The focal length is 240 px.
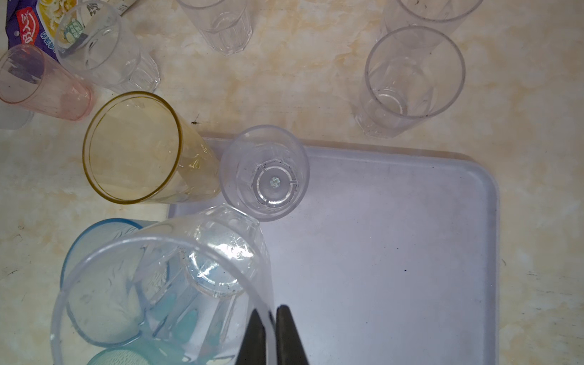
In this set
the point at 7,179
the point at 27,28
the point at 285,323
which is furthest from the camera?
the point at 27,28

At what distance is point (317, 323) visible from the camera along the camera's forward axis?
280 millimetres

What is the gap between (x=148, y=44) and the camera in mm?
344

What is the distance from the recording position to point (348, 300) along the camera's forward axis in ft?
0.924

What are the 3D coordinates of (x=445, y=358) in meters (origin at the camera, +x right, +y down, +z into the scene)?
(0.161, 0.175, 0.270)

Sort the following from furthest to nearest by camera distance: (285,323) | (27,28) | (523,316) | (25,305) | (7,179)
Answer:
(27,28) → (7,179) → (25,305) → (523,316) → (285,323)

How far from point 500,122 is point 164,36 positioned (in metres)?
0.459

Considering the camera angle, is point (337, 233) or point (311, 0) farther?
point (311, 0)

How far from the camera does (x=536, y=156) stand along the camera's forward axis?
297mm

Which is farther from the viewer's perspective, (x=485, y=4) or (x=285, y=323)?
(x=485, y=4)

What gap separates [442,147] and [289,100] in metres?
0.194

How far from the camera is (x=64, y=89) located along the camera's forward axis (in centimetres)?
28.5

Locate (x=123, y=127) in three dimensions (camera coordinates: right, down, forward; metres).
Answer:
(-0.146, -0.045, 0.195)

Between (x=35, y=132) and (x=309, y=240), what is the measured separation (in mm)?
440

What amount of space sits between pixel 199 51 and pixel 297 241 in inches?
11.28

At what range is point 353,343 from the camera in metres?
0.276

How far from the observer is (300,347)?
0.073m

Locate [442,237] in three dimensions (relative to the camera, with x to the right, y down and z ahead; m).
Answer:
(0.167, 0.058, 0.286)

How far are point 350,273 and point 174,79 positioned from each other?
34.1 cm

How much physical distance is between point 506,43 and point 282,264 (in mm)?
370

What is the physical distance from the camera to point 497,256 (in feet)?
0.892

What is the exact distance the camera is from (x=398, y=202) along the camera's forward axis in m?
0.293
